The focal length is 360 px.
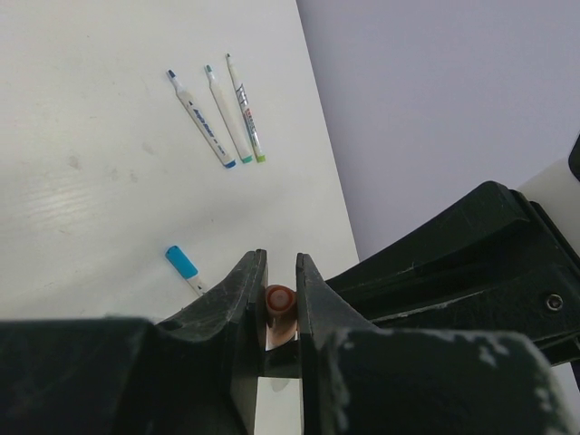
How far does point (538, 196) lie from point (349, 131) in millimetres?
597

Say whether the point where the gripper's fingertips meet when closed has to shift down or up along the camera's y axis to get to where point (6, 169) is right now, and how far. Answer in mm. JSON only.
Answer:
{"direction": "up", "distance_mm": 46}

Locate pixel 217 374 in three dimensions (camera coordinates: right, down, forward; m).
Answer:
(-0.012, 0.025, 0.056)

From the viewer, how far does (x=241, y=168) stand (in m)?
0.411

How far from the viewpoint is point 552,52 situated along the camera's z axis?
0.547 meters

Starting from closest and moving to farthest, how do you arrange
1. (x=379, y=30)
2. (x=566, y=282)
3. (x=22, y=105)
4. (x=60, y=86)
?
(x=566, y=282) < (x=22, y=105) < (x=60, y=86) < (x=379, y=30)

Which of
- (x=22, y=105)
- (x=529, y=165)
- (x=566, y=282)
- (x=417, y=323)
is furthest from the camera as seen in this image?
(x=529, y=165)

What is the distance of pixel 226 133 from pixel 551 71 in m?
0.527

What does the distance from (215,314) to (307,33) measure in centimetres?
74.2

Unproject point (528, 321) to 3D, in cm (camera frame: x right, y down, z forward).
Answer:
(8.2, 3.5, 12.3)

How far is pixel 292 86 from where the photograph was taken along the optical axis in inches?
22.52

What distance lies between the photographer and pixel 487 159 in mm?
626

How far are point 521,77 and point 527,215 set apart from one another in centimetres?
56.1

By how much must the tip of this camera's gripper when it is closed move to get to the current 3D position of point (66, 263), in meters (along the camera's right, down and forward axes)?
(-0.141, 0.011, 0.075)

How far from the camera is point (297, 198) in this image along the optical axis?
1.731 ft

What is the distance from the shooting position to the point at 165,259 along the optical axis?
0.294 m

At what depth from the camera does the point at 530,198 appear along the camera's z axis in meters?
0.154

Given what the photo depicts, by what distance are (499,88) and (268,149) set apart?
416mm

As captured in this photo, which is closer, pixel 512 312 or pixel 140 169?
pixel 512 312

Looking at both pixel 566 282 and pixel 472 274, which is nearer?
pixel 566 282

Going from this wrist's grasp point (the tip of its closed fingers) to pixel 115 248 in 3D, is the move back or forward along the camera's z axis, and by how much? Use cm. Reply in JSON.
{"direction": "forward", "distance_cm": 10.6}

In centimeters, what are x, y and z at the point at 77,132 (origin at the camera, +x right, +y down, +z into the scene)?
(-15.0, -6.1, 24.3)

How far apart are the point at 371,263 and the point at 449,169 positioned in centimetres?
57.3

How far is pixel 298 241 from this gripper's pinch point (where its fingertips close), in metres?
0.360

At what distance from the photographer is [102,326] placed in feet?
0.112

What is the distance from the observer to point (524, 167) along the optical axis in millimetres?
603
